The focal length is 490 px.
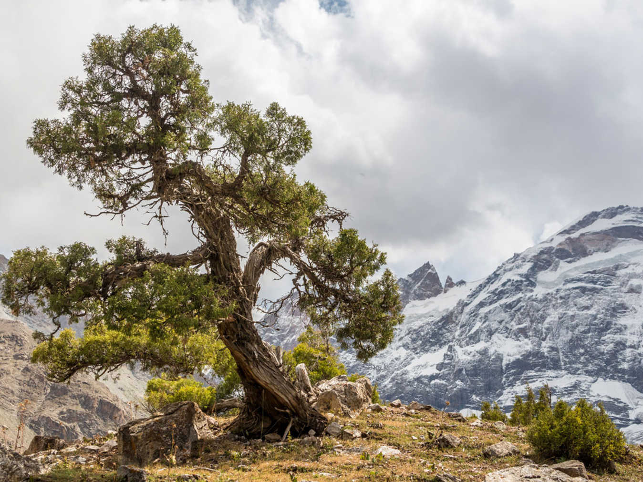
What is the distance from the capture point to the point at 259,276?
58.1ft

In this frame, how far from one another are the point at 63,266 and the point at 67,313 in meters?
1.35

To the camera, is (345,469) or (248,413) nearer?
(345,469)

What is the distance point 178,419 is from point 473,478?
8.14 metres

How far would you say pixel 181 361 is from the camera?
27.8 metres

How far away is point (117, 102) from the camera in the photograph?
1506cm

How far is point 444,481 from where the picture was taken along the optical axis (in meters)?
10.2

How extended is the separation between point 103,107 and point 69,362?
1508 centimetres

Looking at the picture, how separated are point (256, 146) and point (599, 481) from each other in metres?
12.0

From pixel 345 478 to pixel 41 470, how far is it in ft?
20.9

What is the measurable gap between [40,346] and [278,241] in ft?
52.9

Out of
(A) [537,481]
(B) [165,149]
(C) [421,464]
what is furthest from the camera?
(B) [165,149]

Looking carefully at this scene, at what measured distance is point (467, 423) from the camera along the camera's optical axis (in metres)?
20.2

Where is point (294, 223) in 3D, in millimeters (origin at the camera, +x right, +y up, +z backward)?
(-842, 539, -14996)

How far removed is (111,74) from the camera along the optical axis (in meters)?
15.1

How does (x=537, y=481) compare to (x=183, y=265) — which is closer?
(x=537, y=481)

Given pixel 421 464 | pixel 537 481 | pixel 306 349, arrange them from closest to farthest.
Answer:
pixel 537 481 → pixel 421 464 → pixel 306 349

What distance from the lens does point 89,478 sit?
10.3m

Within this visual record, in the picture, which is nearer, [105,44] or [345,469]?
[345,469]

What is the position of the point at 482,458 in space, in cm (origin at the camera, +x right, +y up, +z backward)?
(433, -584, -1310)

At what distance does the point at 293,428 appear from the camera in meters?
15.9

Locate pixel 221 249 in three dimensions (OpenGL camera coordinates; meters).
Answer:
(-3.30, -0.27, -16.06)

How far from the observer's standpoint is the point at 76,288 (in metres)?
13.6
